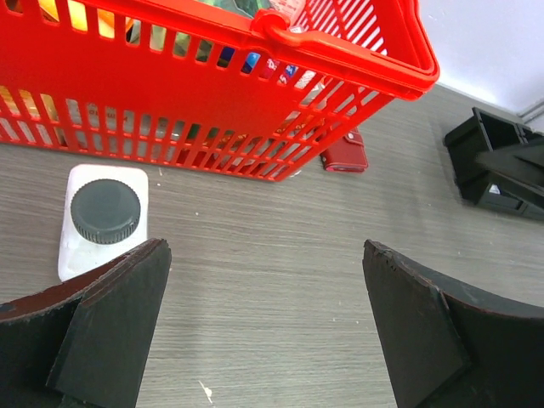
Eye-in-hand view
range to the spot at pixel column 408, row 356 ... 4.0 inches.
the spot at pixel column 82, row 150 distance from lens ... 13.7 inches.
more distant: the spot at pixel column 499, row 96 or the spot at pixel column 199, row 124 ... The spot at pixel column 499, row 96.
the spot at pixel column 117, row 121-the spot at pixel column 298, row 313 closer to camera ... The spot at pixel column 117, row 121.
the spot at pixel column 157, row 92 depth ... 10.3 inches.
